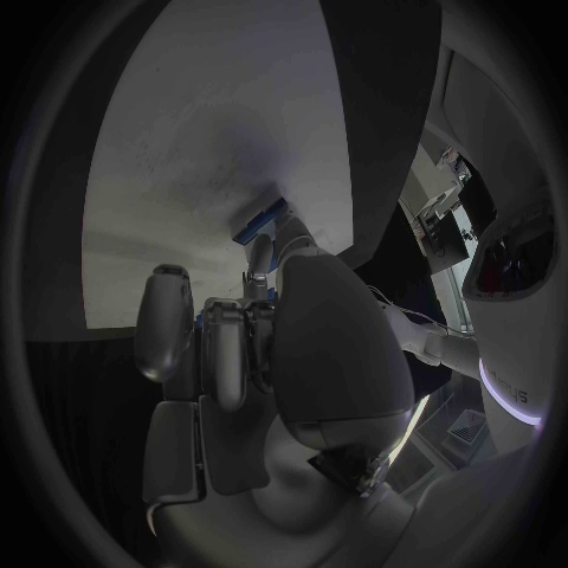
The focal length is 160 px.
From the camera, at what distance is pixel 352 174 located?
14.4 cm

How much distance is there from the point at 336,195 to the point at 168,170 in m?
0.162

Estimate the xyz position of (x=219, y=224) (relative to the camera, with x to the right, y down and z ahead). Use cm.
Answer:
(-5.3, -4.1, 12.9)

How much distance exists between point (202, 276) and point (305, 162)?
0.468 ft

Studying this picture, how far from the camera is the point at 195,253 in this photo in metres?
0.147

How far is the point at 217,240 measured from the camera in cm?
14.7

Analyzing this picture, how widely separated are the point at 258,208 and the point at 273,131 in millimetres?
59

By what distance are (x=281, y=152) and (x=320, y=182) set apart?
5.6 cm

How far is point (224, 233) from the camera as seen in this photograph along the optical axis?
5.62 inches

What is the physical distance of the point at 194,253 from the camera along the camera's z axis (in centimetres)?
14.6

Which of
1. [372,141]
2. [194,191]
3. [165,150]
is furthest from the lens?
[372,141]

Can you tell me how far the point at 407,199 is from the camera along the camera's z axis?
3.785 feet

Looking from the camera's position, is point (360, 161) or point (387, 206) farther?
point (387, 206)

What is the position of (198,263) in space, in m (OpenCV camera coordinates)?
(-0.087, -0.017, 0.156)

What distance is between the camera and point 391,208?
0.265m

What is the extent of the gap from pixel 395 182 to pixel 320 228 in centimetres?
13.9

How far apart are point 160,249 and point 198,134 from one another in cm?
8.9

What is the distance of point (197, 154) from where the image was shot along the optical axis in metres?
0.072

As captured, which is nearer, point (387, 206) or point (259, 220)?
point (259, 220)

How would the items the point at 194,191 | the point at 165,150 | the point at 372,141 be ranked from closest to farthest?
1. the point at 165,150
2. the point at 194,191
3. the point at 372,141

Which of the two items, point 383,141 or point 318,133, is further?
point 383,141

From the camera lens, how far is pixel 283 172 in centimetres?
11.2

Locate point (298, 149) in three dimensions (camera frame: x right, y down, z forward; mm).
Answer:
(13, -77, 99)
